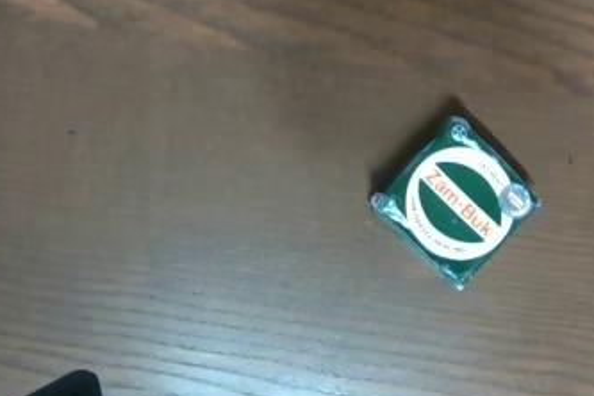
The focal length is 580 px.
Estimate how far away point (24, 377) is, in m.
0.288
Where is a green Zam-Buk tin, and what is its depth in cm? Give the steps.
Position in the image: (459, 200)
Opposite edges: (414, 245), (501, 158)
Apparent size = √((501 − 414)² + (245 − 158)²) = 123 px
True size ≈ 6.2 cm
Distance from the camera = focal length × true size ÷ apparent size = 580 × 6.2 ÷ 123 = 29.2 cm
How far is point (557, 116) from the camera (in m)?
0.321
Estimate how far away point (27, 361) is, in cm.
28.8
